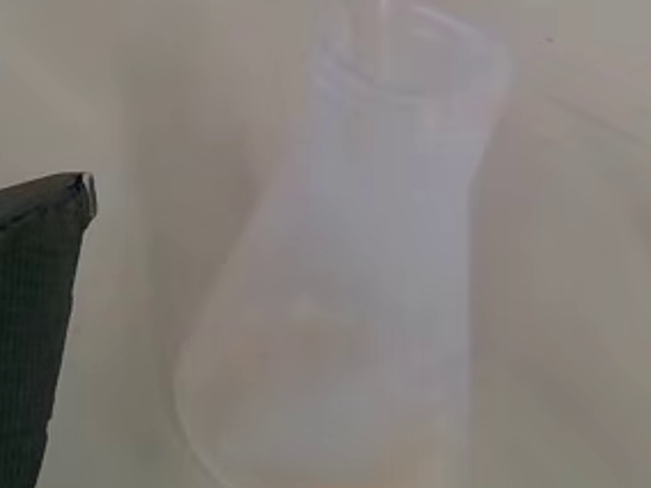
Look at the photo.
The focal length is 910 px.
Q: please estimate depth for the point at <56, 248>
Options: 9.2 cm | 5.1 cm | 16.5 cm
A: 9.2 cm
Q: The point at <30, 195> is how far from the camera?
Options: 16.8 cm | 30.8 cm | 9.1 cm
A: 9.1 cm
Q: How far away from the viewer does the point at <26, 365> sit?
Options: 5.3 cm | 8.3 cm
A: 8.3 cm
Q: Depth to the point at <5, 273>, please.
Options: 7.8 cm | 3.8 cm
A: 7.8 cm
